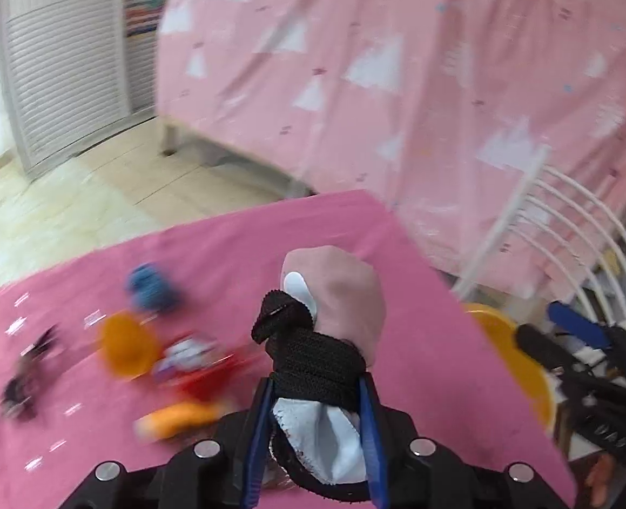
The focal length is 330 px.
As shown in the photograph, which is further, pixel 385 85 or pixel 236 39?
pixel 236 39

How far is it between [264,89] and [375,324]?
1266mm

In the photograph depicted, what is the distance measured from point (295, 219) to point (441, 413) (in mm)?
214

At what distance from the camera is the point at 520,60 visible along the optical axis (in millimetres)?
747

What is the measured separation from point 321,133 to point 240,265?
3.273 feet

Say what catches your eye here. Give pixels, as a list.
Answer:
- dark scrap (24, 384)

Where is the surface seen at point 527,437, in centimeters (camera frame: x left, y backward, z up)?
(-17.8, -19.8, -14.2)

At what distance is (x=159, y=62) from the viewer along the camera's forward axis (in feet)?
4.33

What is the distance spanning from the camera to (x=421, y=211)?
1067 millimetres

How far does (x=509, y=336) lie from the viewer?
0.43 meters

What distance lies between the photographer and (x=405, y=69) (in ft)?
3.00

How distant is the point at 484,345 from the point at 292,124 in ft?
3.68

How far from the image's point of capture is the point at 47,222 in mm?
1237

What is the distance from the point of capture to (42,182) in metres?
1.43

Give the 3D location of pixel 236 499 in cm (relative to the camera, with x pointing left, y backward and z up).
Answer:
(1.7, -5.7, -5.3)

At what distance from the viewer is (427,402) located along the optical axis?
8.34 inches

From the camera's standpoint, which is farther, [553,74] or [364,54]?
[364,54]

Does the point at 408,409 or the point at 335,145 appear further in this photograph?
the point at 335,145
